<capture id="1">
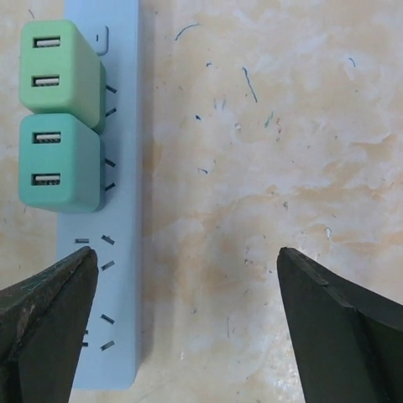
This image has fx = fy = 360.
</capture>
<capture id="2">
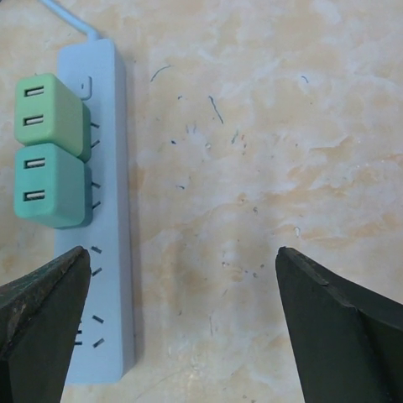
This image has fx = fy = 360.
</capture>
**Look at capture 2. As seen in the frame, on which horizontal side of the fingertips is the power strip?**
left

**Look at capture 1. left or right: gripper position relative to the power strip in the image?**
right

